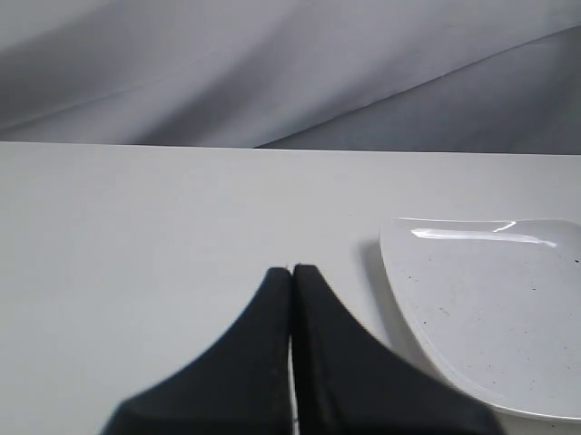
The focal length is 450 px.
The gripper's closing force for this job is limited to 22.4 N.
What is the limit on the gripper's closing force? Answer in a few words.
22.4 N

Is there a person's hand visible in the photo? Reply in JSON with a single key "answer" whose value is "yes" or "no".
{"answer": "no"}

Is the spot at [52, 59] farther from the camera than the spot at [245, 323]? Return a boolean.
true

I need to know if the plate located at [495, 313] is closer than 17 cm to the camera. Return a boolean.
false

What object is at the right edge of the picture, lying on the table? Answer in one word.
Plate

Give the 3D distance separating the spot at [441, 361] and the plate located at [495, 313]. Reply in plain English.
It comes to 8.8 cm.

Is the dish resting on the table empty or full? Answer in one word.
Empty

